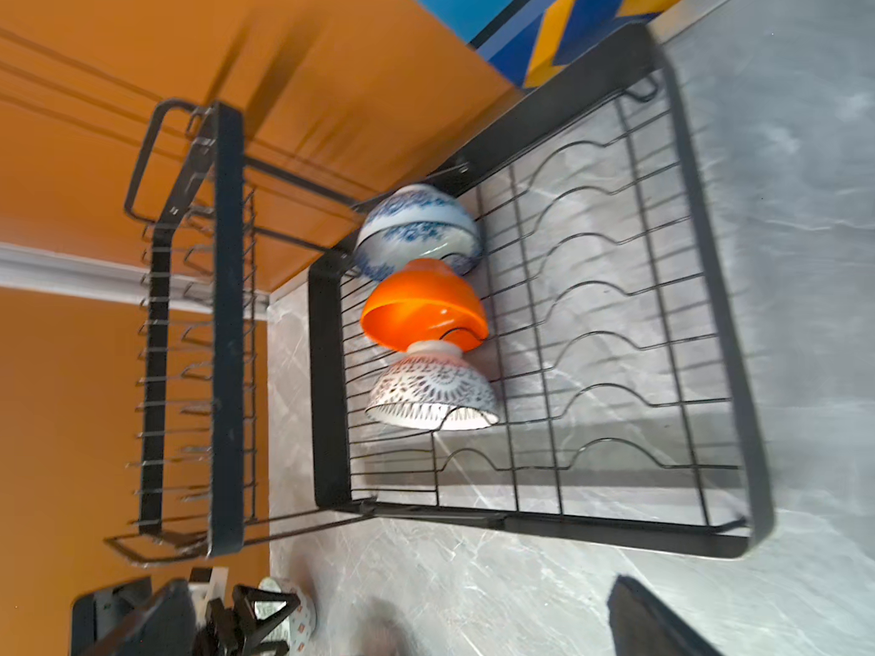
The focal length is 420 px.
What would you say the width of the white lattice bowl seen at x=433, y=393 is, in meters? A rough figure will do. Something like 0.09m.
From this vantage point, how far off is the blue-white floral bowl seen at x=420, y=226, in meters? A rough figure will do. Approximately 0.34m.
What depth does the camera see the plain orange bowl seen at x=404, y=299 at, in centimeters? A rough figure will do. About 33cm.
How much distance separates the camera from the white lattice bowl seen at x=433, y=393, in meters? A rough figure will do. About 0.31m from the camera.
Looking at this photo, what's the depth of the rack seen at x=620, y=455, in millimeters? Looks like 304mm.
